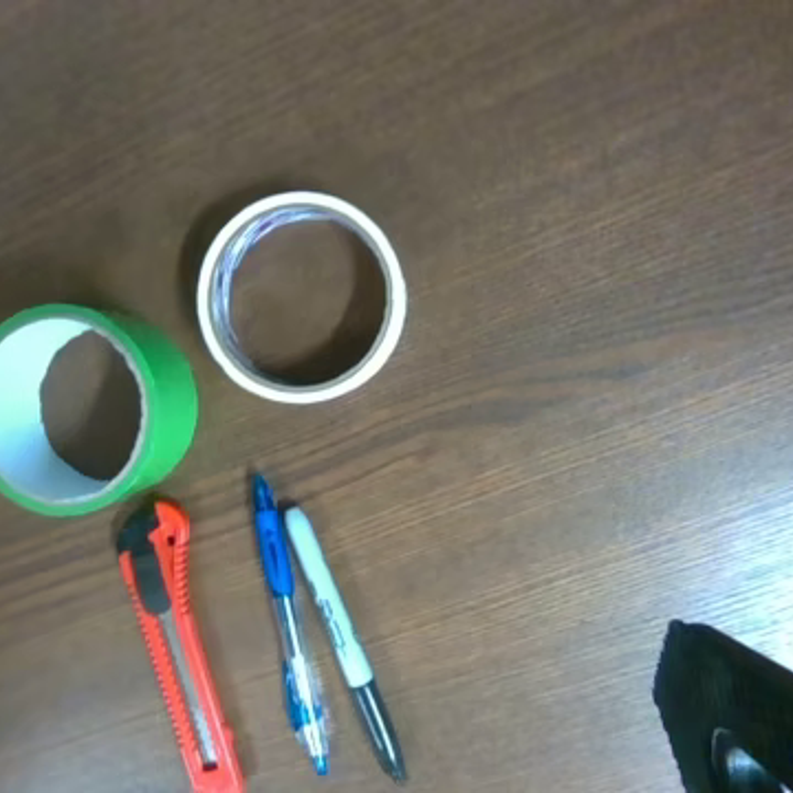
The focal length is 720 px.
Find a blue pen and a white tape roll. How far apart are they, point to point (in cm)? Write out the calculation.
Blue pen: at (298, 675), depth ≈ 33.5 cm
White tape roll: at (294, 208), depth ≈ 31.4 cm
Gap in the image plane ≈ 21.4 cm
Depth gap = 33.5 - 31.4 = 2.1 cm
Straight-line distance = √(gap in the image plane² + depth gap²) = √(21.4² + 2.1²) = 21.5 cm
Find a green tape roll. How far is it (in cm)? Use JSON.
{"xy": [25, 465], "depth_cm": 32.3}
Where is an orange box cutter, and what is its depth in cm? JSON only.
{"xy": [150, 542], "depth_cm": 33.9}
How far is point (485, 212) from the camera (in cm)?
31.9
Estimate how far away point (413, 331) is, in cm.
32.6
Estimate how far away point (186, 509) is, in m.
0.346
